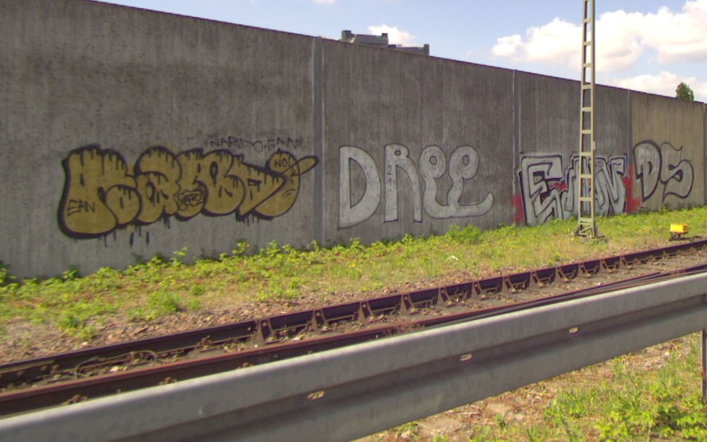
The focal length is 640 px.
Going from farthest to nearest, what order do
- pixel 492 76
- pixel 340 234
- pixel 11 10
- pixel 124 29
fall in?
pixel 492 76 → pixel 340 234 → pixel 124 29 → pixel 11 10

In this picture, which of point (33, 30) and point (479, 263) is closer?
point (33, 30)

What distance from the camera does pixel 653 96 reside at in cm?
2041

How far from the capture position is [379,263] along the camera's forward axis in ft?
36.7

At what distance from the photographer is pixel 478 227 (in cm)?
1435

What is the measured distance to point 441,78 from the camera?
1446 centimetres

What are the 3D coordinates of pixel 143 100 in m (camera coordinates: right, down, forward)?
(-3.33, -1.88, 10.76)

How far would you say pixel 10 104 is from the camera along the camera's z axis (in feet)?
32.0

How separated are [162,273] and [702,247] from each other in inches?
407

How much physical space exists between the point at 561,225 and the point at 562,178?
181cm

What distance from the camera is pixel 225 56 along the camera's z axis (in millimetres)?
11467

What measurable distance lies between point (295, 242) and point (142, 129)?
3367 millimetres

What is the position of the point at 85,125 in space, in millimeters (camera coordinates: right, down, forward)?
(-3996, -1423, 10301)

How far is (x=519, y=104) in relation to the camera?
16.1 meters

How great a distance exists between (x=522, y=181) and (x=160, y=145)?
9.19 meters

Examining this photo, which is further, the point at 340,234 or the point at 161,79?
the point at 340,234

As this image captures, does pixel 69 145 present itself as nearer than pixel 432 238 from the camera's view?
Yes

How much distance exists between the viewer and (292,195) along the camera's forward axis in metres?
12.4

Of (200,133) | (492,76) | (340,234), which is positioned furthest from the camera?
(492,76)

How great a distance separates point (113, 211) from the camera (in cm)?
1064

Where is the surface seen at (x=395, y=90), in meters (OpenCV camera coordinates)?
(0.91, -2.71, 13.67)

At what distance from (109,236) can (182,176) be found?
1414 millimetres

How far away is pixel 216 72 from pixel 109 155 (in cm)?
221
